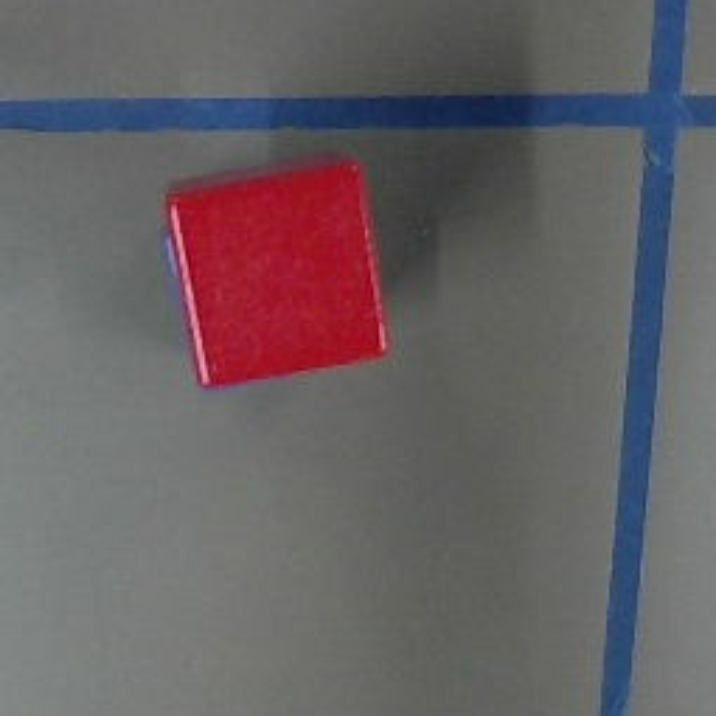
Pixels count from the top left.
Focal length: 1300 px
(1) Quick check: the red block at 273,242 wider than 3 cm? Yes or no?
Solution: Yes.
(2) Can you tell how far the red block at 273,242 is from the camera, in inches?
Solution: 14.4 in.
